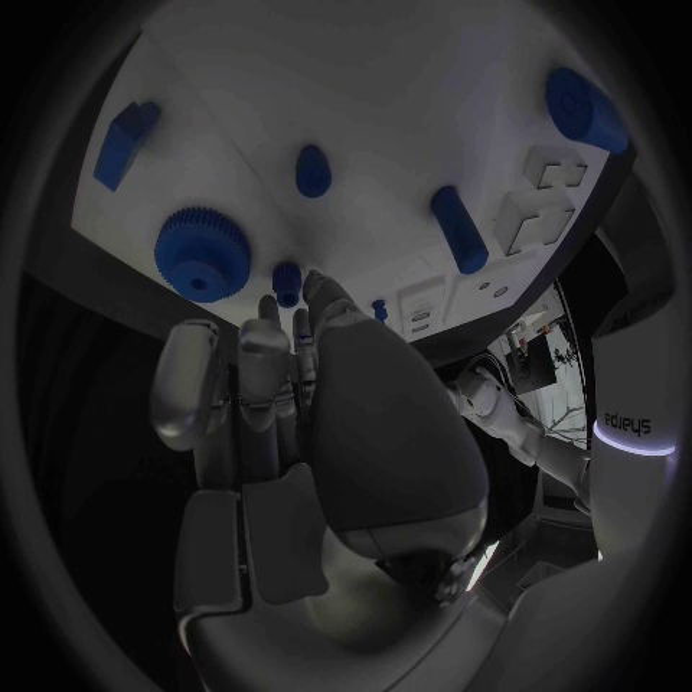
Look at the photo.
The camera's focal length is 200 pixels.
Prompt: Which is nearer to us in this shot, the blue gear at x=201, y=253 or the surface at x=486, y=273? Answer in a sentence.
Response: Between the blue gear at x=201, y=253 and the surface at x=486, y=273, the one that comes first in depth is the blue gear at x=201, y=253.

